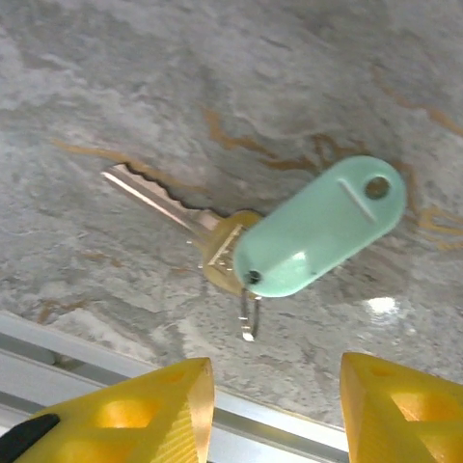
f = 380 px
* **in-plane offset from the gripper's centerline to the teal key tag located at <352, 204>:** 2 cm right / 4 cm up.
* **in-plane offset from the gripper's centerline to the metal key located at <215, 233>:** 2 cm left / 3 cm up.
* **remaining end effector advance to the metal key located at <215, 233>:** 2 cm.
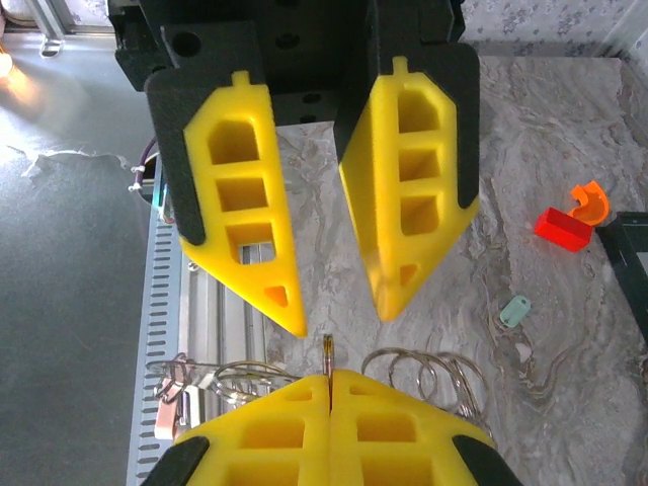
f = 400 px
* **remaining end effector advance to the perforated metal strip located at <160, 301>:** 30 cm.
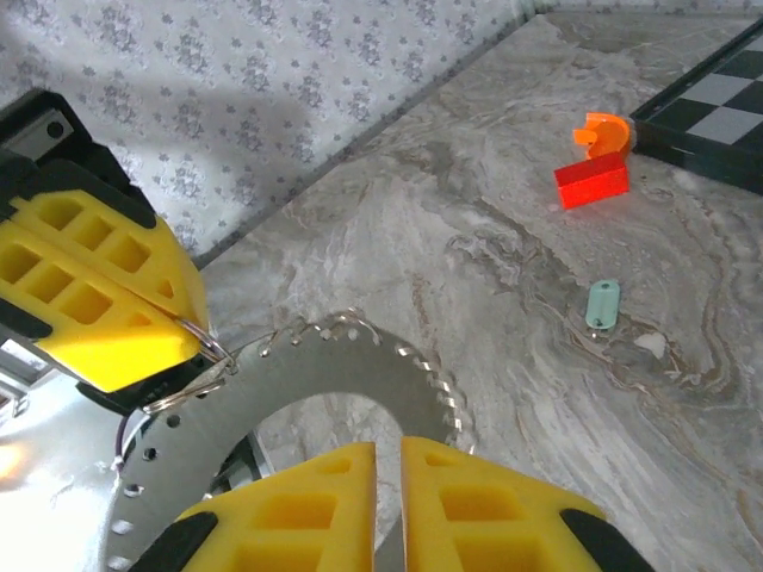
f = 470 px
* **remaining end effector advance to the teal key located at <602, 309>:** 25 cm.
